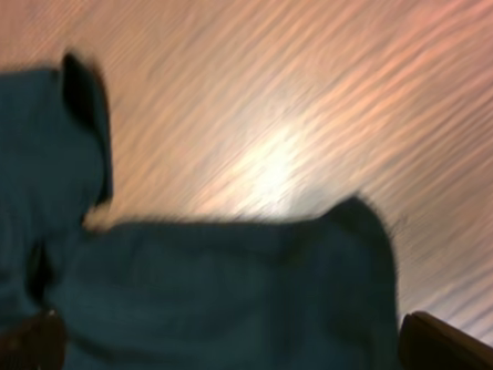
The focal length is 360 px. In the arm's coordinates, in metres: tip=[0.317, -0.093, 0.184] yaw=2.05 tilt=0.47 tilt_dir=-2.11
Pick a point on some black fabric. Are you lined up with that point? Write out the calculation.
Black fabric: pixel (228, 309)
Where the gripper would land: (296, 235)
Error right in the image ≈ -0.054 m
Error up in the image ≈ -0.064 m
Image right, in the arm's axes = (cos(yaw), sin(yaw)) = (cos(2.05), sin(2.05)) = (-0.461, 0.887)
Image up, in the arm's axes = (-sin(yaw), cos(yaw)) = (-0.887, -0.461)
Move = error right × image right + error up × image up = -0.054 × (-0.461, 0.887) + (-0.064) × (-0.887, -0.461) = (0.082, -0.018) m
Goal = tip + move = (0.317, -0.093) + (0.082, -0.018) = (0.399, -0.111) m
Distance to move = √(0.082² + (-0.018)²) = 0.084 m
Lined up (within 0.02 m)? 0.084 ≥ 0.02, so no
